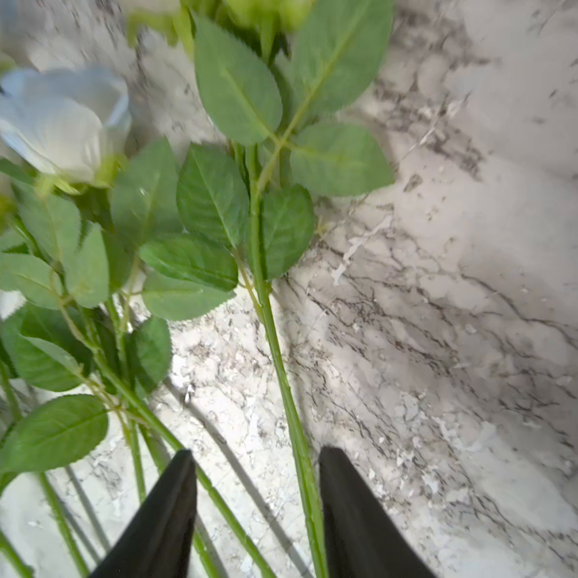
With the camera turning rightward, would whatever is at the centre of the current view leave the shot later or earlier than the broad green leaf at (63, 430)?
later

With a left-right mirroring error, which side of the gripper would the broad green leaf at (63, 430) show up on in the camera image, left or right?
right

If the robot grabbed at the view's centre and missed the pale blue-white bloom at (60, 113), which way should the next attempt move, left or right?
left

